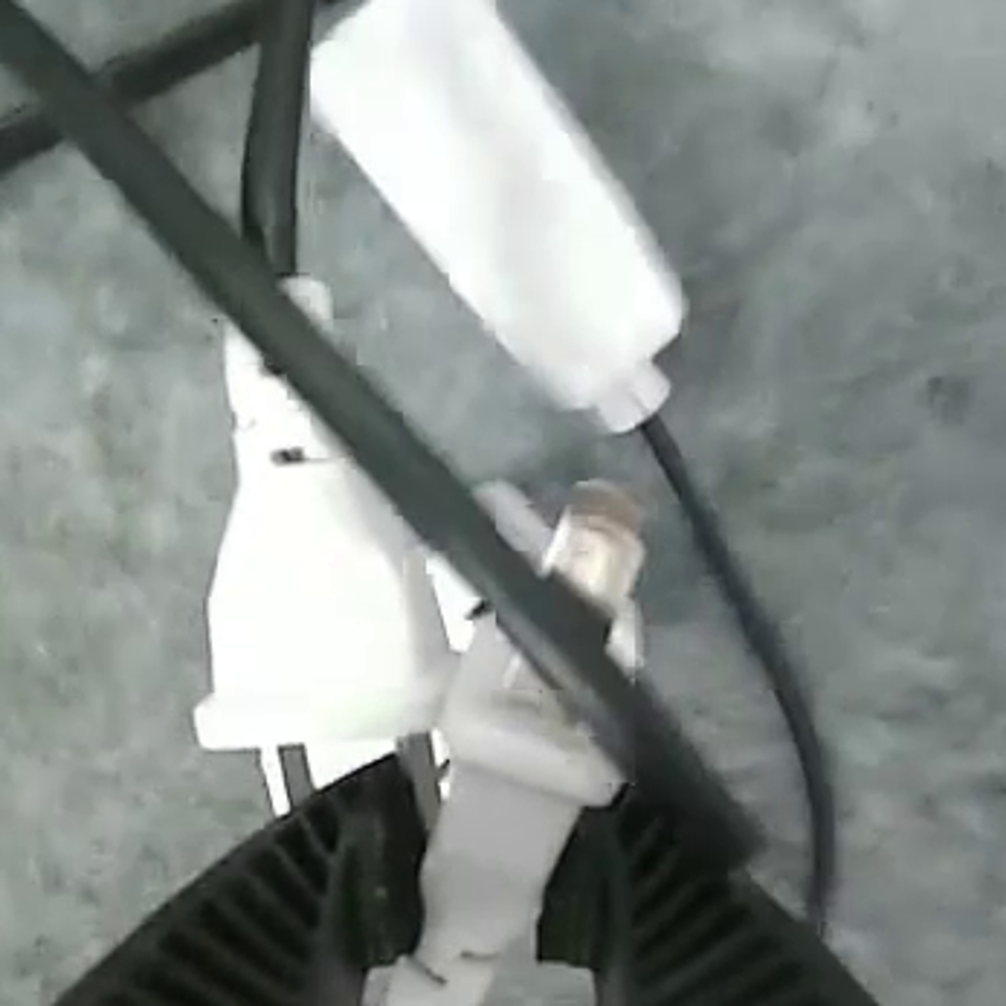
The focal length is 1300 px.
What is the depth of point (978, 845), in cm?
20.4
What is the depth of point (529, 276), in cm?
14.9
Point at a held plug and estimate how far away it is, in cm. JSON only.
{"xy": [508, 807], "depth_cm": 11.7}
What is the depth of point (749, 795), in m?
0.199
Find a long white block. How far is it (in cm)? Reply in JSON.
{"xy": [488, 178], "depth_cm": 14.5}
